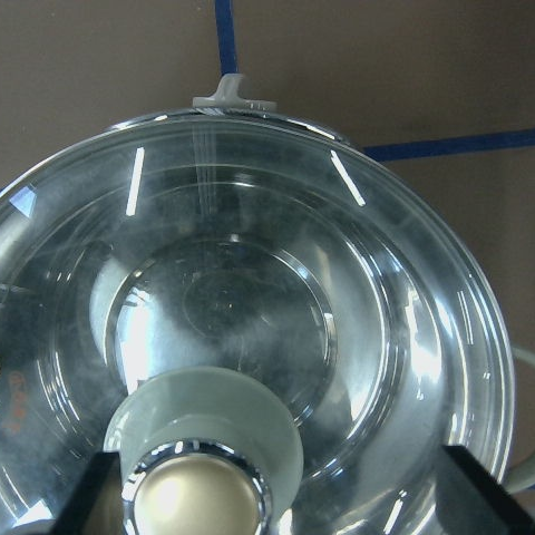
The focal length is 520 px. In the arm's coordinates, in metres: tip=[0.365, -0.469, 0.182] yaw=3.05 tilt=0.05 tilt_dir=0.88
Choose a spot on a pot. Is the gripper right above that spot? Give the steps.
Pot: at (207, 283)
Spot straight below the gripper: (274, 447)
Gap right in the picture: about -0.029 m
Gap up in the picture: about 0.040 m
Picture right, in the arm's axes = (cos(yaw), sin(yaw)) = (cos(3.05), sin(3.05)) = (-0.996, 0.091)
Picture up, in the arm's axes = (-sin(yaw), cos(yaw)) = (-0.091, -0.996)
Move = gap right * picture right + gap up * picture up = -0.029 * (-0.996, 0.091) + 0.040 * (-0.091, -0.996) = (0.025, -0.042) m
New position = tip + move = (0.365, -0.469) + (0.025, -0.042) = (0.390, -0.511) m
Distance to move = sqrt(0.025^2 + (-0.042)^2) = 0.049 m
Lined up (within 0.02 m)? 0.049 >= 0.02, so no
